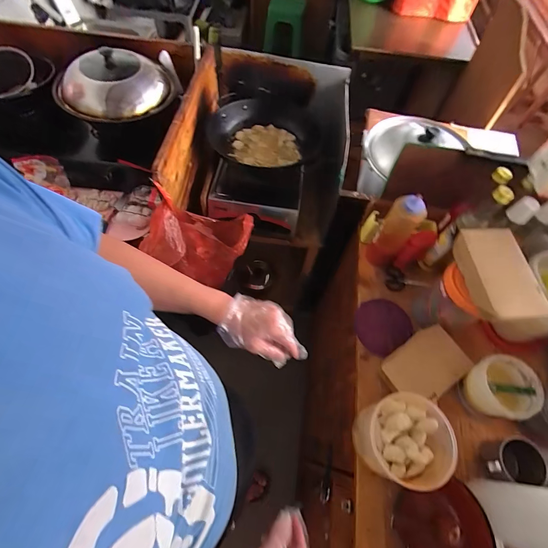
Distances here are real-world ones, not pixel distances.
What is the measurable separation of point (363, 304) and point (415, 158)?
1.183ft

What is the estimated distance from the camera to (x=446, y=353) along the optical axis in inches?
26.19

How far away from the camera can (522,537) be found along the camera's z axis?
1.515 feet

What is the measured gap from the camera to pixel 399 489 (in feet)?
1.858

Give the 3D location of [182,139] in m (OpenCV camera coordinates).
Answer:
(-0.252, -0.369, 0.842)

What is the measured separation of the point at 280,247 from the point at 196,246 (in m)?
0.657

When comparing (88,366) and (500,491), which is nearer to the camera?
(88,366)

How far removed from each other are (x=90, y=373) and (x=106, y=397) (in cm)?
2.5

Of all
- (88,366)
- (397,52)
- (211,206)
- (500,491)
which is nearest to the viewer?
(88,366)

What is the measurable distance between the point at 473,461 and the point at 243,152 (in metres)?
0.974

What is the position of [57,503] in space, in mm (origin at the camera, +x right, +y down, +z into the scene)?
(-122, 129, 172)

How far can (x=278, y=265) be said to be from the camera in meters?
1.507

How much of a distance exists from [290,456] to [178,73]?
1.427 meters

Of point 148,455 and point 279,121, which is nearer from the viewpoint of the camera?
point 148,455

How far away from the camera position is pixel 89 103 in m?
0.895

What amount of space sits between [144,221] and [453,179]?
828 mm

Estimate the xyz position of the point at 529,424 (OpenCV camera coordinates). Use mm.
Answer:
(519, 306, 623)

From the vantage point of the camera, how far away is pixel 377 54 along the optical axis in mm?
1647

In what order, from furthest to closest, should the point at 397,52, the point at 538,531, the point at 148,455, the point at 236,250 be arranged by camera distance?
the point at 397,52, the point at 236,250, the point at 538,531, the point at 148,455

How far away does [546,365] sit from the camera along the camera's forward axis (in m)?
0.791

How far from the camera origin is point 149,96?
35.61 inches

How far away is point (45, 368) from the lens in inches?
7.71

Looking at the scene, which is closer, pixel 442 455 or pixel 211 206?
pixel 442 455
